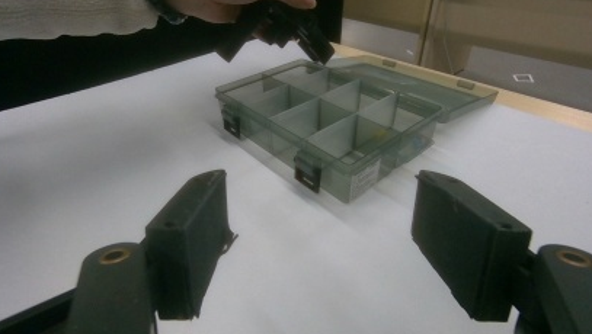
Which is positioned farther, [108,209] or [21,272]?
[108,209]

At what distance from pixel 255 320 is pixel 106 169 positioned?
0.716 feet

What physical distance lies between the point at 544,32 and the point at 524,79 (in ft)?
2.402

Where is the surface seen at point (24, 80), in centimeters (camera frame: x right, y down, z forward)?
(-44.5, -14.2, 51.0)

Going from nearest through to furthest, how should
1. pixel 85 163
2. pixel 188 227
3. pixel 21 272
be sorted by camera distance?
pixel 188 227, pixel 21 272, pixel 85 163

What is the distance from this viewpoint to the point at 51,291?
0.204 meters

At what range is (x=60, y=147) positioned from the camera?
1.106ft

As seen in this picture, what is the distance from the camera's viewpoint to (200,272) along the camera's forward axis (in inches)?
2.91

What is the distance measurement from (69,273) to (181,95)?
275 millimetres

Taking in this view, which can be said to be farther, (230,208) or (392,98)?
(392,98)

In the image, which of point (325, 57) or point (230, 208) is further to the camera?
point (325, 57)

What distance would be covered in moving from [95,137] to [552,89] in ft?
7.521

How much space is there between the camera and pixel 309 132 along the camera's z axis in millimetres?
328

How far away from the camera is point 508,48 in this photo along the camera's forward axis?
56.68 inches

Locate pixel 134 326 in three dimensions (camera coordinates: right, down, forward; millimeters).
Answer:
(-24, 24, 47)

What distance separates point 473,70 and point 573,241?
2201 mm

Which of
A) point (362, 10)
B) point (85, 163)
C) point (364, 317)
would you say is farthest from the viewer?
point (362, 10)

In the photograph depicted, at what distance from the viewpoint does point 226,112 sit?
12.83 inches

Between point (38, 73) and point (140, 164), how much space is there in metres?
0.382

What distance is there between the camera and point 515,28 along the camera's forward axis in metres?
1.378

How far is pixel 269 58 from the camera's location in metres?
0.525

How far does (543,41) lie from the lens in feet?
4.372

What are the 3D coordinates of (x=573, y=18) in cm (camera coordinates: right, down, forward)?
(106.9, -57.5, 123.3)
